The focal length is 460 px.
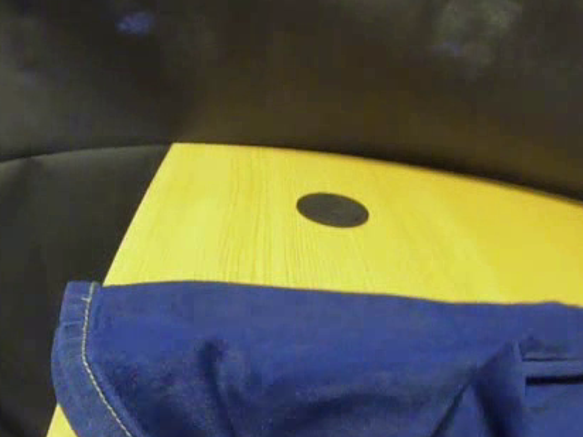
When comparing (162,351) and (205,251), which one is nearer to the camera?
(162,351)

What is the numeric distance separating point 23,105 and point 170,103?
13.5 centimetres

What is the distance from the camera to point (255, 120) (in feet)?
1.379

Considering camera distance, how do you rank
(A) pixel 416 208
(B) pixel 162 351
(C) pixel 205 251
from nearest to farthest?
(B) pixel 162 351 < (C) pixel 205 251 < (A) pixel 416 208

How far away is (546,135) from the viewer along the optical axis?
1.409ft

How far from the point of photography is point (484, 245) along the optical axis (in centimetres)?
33.1

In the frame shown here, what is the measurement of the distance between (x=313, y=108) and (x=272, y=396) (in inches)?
12.95

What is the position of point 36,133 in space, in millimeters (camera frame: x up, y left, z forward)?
(105, 231, 372)

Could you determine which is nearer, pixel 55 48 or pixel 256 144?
pixel 55 48

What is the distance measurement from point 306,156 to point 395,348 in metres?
0.296

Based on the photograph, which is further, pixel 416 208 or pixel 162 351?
pixel 416 208

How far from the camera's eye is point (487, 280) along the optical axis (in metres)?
0.284

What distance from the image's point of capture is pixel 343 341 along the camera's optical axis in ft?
0.599

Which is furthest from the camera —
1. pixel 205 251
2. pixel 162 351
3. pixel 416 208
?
pixel 416 208

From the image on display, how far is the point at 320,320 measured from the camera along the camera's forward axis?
19.9 cm

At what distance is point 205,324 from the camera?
185mm

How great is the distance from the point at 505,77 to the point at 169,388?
1.376 feet

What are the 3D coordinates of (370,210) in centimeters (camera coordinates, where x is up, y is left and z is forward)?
(0.9, -6.2, 35.6)

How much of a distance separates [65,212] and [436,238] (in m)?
0.341

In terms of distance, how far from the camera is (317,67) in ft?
1.267

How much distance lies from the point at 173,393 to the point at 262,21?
1.102 ft

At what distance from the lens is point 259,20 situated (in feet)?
1.155

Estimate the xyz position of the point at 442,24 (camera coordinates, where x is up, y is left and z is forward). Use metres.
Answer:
(0.205, -0.131, 0.358)
